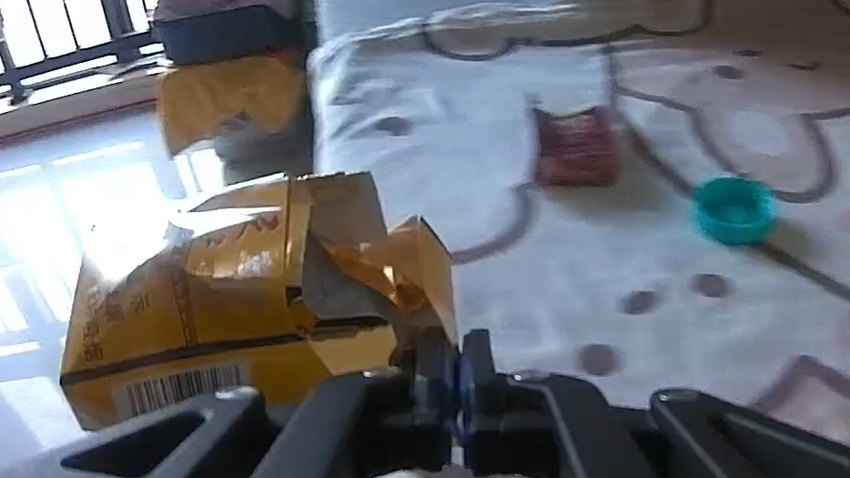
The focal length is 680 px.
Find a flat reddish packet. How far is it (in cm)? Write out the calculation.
Position in the image: (574, 142)
Endpoints: (535, 147), (617, 146)
Apparent size = sqrt((617 - 535)^2 + (147 - 146)^2) = 82 px
Physical size ≈ 5.4 cm
Depth = focal length * physical size / apparent size = 680 * 5.4 / 82 = 44.8 cm
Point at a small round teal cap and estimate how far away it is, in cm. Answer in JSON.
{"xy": [733, 210], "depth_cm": 39.2}
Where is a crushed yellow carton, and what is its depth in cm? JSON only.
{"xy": [256, 292], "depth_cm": 13.8}
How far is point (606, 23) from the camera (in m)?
0.648
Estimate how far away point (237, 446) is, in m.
0.076
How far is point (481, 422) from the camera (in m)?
0.091
